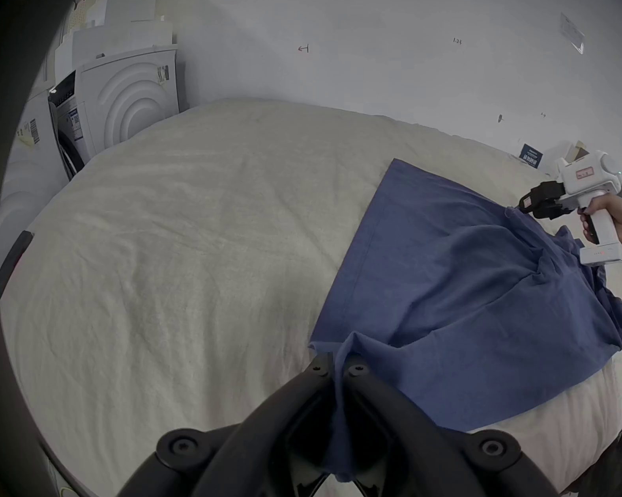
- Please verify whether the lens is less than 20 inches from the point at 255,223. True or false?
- True.
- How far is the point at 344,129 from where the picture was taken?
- About 21.1 inches.
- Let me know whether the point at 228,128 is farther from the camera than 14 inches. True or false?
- True.
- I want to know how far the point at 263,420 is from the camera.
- About 2.2 inches.
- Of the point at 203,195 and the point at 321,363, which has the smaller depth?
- The point at 321,363.
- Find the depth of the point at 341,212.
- About 10.8 inches.
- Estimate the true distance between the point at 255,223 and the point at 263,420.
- About 8.5 inches.
